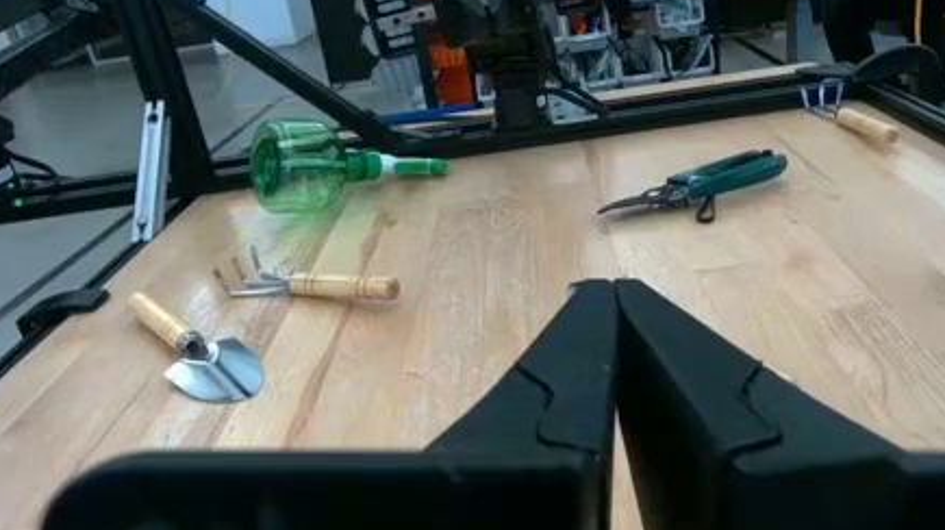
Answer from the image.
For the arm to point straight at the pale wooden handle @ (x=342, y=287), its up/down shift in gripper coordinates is 183 millimetres down.
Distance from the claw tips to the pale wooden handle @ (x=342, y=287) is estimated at 418 millimetres.
